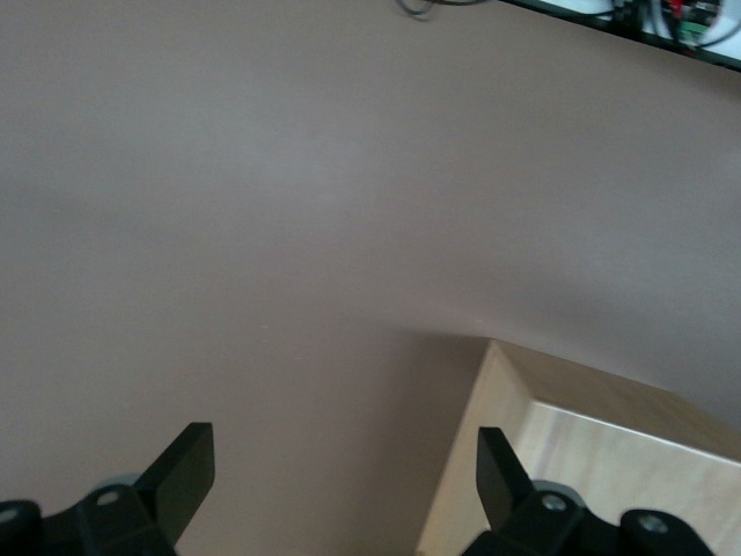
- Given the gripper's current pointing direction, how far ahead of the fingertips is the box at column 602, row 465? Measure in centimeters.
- About 23.7 centimeters.
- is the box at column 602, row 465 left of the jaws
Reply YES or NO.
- NO.
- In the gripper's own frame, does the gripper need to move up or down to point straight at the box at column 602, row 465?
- Down.
